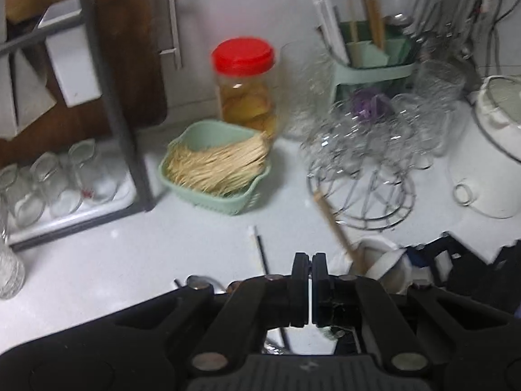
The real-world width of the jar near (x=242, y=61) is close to 80 mm.
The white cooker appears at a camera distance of 413 mm.
